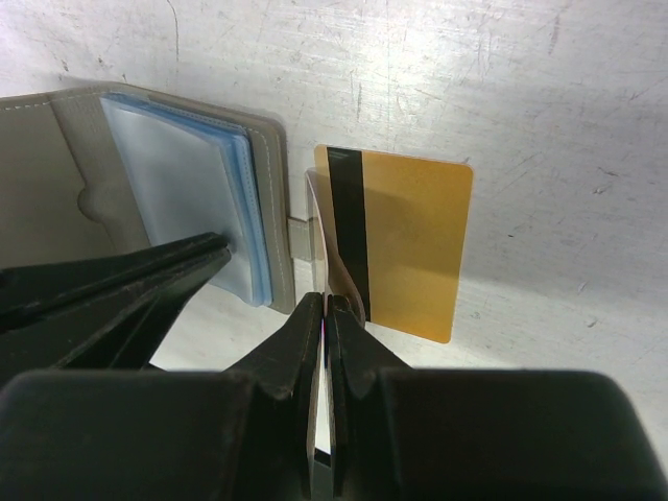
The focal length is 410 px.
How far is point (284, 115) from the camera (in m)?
0.138
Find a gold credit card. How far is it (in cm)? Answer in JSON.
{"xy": [392, 209], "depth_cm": 14.3}
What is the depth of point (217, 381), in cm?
3.3
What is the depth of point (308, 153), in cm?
14.4
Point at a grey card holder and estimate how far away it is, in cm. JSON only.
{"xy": [68, 206], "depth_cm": 19.0}
